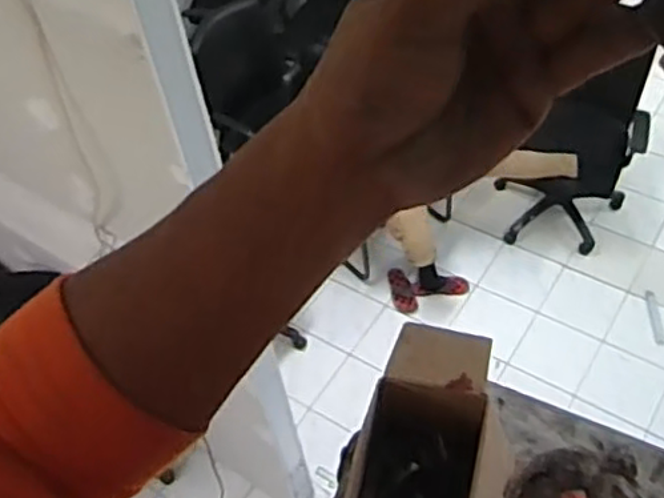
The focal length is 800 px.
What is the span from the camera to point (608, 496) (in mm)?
643

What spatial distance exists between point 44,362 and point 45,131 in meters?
1.725

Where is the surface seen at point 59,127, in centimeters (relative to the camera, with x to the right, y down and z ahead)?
(-64.2, -28.9, 188.9)

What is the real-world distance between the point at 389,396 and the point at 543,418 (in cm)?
15.6

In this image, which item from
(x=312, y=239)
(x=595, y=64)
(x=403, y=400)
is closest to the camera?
(x=595, y=64)

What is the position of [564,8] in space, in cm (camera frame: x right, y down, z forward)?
(8.4, -8.6, 27.9)

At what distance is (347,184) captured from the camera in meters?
0.307

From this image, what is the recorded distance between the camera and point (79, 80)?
5.508 ft

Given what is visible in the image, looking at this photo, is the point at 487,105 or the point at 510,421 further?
the point at 510,421

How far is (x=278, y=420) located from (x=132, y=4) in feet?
5.584

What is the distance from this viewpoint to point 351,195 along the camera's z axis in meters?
0.310

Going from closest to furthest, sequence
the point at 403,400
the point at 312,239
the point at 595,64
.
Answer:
the point at 595,64 < the point at 312,239 < the point at 403,400

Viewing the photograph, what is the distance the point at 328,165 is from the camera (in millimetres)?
303

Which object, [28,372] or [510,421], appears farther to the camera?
[510,421]

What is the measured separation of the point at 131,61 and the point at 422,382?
1.075 meters

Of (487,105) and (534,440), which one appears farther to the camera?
(534,440)

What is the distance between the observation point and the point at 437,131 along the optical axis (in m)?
0.293

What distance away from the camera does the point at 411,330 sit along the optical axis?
656mm

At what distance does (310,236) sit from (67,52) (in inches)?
57.07

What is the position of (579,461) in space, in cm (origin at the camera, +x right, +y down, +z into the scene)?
(20.0, 17.0, 64.4)

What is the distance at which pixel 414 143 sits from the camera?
0.295 m

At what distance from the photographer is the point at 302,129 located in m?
0.302

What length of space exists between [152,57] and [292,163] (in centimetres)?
124.2
